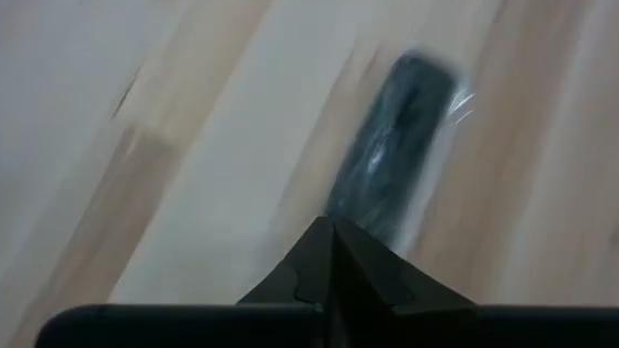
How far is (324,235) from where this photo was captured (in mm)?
89

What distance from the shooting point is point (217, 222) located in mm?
140

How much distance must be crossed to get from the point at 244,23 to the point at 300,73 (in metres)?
0.04

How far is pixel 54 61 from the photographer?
16.1 cm

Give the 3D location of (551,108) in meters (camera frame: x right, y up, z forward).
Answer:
(0.099, 0.027, 0.145)

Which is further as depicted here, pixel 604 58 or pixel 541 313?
pixel 604 58

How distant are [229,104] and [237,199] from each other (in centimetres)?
4.2

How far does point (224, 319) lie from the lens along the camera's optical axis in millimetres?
34

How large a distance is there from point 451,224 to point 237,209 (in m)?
0.08

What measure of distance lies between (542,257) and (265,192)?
4.21 inches

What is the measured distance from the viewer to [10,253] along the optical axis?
0.14 metres

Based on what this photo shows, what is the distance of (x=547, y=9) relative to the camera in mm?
157

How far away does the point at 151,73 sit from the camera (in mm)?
157

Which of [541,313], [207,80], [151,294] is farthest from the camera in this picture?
[207,80]

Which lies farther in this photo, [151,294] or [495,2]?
[495,2]

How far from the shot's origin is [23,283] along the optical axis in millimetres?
137

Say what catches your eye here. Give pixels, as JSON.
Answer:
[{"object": "wrapped stick", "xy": [355, 217]}, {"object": "clear wrapper", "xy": [396, 145]}]

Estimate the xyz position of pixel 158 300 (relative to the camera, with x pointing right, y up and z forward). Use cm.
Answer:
(-5.7, -4.8, 13.3)
